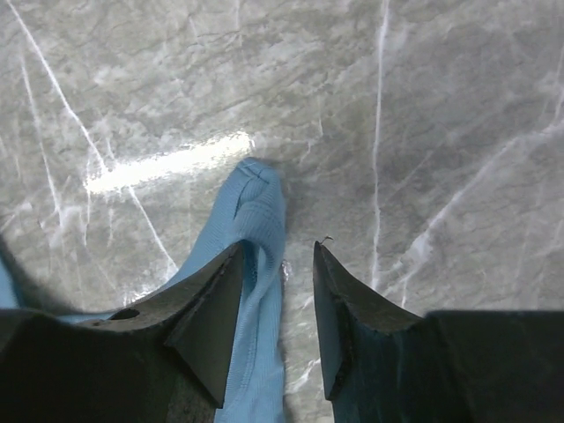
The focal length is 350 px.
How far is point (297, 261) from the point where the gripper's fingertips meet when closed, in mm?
68

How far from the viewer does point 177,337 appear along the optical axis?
6.7cm

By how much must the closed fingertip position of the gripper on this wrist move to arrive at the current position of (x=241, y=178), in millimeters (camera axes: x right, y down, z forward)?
(-22, -36, 48)

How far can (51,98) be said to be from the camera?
19.9cm

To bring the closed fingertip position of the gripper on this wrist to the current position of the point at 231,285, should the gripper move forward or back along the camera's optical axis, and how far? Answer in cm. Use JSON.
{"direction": "back", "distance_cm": 2.7}

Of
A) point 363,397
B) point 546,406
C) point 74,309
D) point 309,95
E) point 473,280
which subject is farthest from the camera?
point 74,309

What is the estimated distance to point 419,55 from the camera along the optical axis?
18.3 centimetres

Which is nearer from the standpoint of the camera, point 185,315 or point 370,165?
point 185,315

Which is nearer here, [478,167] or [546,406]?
[546,406]

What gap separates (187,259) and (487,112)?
0.194 metres

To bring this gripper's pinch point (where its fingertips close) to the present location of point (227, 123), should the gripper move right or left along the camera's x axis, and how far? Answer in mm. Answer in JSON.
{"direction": "left", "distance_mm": 29}

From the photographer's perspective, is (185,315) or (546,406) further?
(185,315)

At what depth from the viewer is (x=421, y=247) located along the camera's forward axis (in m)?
0.208

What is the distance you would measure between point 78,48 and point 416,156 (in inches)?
7.83

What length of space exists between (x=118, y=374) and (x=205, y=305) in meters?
0.037

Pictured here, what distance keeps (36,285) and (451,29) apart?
0.974 feet

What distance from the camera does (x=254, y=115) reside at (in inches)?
7.69

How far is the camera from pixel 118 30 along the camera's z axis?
7.41 inches

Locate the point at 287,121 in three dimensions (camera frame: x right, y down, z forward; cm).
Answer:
(-0.1, -5.0, 19.5)

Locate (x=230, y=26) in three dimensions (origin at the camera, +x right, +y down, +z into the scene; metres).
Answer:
(-0.031, -0.098, 0.185)

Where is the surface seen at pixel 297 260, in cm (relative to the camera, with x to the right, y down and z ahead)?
(0.5, 3.1, 21.5)

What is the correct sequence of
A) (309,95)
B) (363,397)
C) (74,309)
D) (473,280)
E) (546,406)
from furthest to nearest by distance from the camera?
(74,309) > (473,280) > (309,95) > (363,397) > (546,406)

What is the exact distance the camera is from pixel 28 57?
0.194 meters

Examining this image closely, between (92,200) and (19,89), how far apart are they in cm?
7.4

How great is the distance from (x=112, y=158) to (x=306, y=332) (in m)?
0.163

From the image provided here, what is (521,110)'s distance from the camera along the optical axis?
187 millimetres

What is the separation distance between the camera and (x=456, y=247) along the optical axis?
20.7 centimetres
